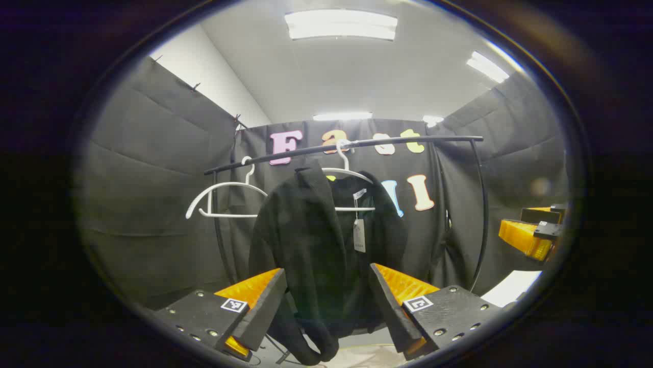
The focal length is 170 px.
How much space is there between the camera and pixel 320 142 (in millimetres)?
1290

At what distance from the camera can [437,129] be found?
1.09m

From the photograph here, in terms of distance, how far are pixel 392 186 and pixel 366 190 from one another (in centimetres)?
72.9

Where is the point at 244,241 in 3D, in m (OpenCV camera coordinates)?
(-0.585, 0.448, 1.019)

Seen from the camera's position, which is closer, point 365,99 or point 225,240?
point 225,240

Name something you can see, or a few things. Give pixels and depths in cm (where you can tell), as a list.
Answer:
- black garment (316,246): 26.5 cm
- paper tag (359,234): 39.7 cm
- black rail (352,144): 41.3 cm
- white hanger (347,171)

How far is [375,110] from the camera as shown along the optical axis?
2.54 metres

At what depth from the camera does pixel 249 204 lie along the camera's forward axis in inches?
42.83

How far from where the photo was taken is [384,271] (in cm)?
12.7

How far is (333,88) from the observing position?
7.165 feet

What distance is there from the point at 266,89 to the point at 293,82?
503 millimetres

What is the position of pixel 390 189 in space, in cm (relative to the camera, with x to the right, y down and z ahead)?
(44.6, 2.3, 105.7)

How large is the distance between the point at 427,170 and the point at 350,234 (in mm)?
959

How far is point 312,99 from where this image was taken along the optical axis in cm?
246.6

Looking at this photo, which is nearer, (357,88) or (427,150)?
(427,150)

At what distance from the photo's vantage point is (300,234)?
26.3 cm

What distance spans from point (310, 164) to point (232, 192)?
1038mm

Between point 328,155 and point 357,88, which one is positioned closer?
point 328,155
